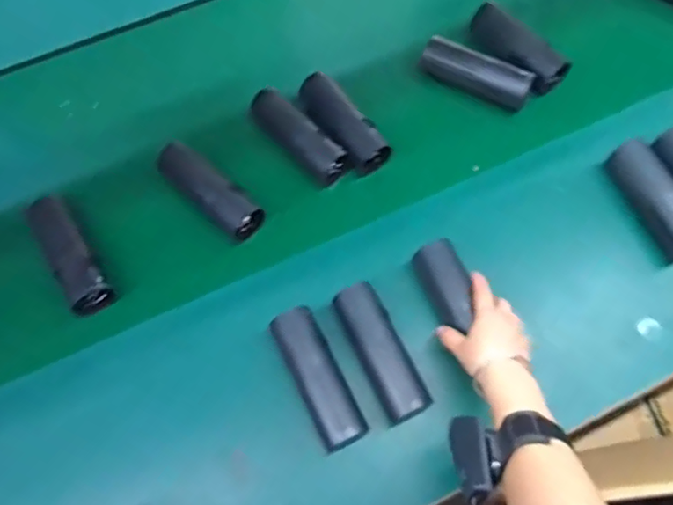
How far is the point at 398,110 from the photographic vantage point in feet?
2.78

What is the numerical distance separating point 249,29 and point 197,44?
122 millimetres

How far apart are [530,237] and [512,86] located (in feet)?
0.73

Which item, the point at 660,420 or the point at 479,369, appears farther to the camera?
the point at 660,420

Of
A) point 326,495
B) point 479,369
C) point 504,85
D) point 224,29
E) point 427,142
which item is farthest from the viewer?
point 224,29

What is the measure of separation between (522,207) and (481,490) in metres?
0.45

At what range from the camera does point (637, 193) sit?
714mm

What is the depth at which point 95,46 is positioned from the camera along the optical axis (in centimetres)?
91.0

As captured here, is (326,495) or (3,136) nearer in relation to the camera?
(326,495)

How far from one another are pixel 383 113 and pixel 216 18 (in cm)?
41.9

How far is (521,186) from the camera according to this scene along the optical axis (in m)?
0.79

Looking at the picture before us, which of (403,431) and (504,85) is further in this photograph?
(504,85)

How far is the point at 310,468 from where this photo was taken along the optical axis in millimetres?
647

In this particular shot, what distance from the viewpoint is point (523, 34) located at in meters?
0.80

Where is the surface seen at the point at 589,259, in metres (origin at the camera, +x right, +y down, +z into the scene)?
(0.349, 0.009, 0.740)

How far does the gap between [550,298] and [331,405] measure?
0.33 m

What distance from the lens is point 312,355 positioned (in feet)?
2.11

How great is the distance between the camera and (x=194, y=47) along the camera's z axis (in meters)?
1.03

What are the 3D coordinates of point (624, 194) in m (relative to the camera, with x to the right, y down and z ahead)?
(0.398, -0.080, 0.743)

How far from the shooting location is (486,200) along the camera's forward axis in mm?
787

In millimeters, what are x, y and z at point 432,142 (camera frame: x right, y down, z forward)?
(154, -177, 870)

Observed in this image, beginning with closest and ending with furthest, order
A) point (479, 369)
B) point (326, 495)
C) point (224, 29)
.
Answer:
1. point (479, 369)
2. point (326, 495)
3. point (224, 29)

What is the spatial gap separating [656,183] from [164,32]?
818 millimetres
